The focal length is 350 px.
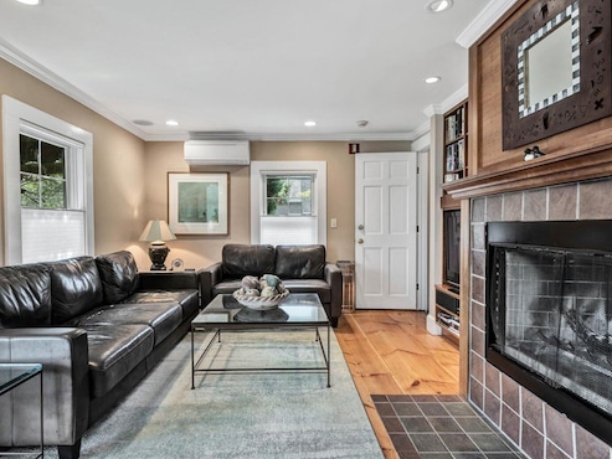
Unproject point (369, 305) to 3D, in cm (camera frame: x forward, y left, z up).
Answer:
(452, -81, -99)

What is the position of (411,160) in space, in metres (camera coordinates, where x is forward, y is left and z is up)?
(4.48, -1.34, 0.88)

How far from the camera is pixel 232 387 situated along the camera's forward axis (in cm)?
234

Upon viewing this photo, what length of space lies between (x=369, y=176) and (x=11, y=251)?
3.71m

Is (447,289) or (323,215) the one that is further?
(323,215)

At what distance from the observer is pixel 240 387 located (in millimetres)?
2340

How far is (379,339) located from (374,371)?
77 cm

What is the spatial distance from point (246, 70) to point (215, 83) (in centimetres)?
40

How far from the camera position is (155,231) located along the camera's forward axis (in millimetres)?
4150

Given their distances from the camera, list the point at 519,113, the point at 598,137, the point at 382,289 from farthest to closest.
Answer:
1. the point at 382,289
2. the point at 519,113
3. the point at 598,137

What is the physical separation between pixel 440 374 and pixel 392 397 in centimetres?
60

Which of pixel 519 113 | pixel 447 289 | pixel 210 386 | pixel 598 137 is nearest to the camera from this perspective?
pixel 598 137

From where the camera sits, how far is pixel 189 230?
4647mm

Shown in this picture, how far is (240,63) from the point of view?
101 inches

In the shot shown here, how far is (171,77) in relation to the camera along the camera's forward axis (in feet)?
9.13

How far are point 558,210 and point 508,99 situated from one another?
691 millimetres

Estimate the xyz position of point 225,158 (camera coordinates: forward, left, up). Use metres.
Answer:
(4.46, 1.06, 0.93)

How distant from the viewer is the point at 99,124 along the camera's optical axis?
353cm

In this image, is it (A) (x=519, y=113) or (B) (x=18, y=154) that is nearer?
(A) (x=519, y=113)

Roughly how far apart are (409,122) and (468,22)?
208 centimetres

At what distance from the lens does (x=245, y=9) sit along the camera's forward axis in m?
1.90

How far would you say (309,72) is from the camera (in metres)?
2.74

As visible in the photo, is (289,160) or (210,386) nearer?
(210,386)
